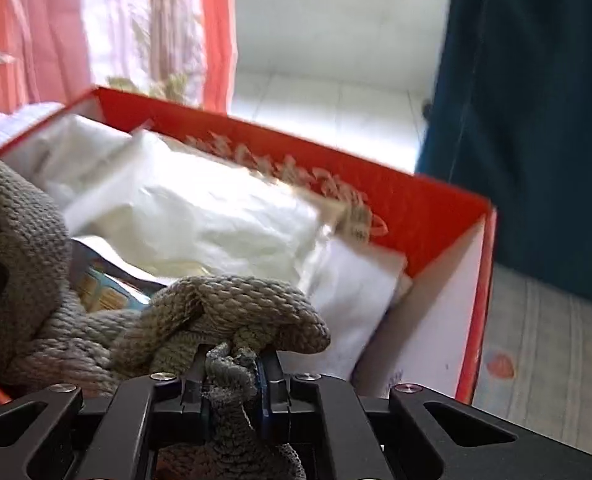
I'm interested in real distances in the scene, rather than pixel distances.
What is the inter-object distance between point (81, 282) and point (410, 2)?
1852 millimetres

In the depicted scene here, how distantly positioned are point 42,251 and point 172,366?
9.2 cm

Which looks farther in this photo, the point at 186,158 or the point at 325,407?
the point at 186,158

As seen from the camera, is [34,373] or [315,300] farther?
[315,300]

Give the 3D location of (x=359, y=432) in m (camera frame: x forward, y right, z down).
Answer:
(0.073, 0.011, 0.032)

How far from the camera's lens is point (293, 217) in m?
0.259

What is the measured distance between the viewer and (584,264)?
0.389m

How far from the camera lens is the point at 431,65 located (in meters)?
1.813

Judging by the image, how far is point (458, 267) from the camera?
253mm

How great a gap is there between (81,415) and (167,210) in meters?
0.176

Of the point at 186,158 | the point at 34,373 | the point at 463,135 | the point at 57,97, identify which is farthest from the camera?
the point at 57,97

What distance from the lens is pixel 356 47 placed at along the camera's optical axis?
1831mm

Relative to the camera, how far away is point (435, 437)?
6.9 centimetres

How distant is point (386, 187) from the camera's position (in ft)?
0.922

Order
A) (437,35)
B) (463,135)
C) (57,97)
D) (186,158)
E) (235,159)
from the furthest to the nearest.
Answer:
(437,35), (57,97), (463,135), (235,159), (186,158)

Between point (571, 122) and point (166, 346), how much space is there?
35.9 cm

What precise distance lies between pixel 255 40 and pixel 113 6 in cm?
133.8

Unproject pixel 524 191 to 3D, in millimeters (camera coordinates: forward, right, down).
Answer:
(390, 213, -45)

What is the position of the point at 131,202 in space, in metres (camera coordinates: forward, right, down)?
(0.244, -0.090, -0.021)

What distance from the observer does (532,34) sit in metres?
0.307

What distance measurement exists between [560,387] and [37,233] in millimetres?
378

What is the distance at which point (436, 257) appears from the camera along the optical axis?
293 millimetres

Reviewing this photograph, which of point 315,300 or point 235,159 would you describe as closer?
point 315,300
